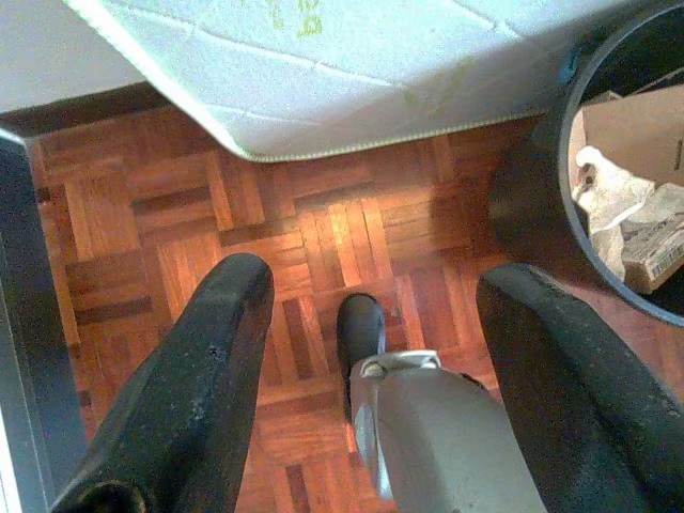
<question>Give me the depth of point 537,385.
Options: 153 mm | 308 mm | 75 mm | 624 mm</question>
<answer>75 mm</answer>
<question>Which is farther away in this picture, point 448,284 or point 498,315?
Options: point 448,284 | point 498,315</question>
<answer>point 448,284</answer>
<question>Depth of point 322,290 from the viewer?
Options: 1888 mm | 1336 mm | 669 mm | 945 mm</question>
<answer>669 mm</answer>
